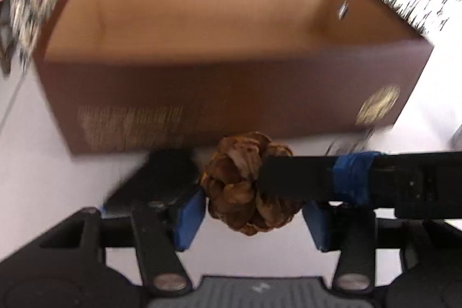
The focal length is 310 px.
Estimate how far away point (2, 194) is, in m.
0.184
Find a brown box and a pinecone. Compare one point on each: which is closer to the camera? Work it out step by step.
Brown box: at (203, 45), depth ≈ 36.0 cm
Pinecone: at (249, 212), depth ≈ 13.5 cm
Compare the depths: 13.5 < 36.0
Closer: pinecone
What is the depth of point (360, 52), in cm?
21.2
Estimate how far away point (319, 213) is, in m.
0.106
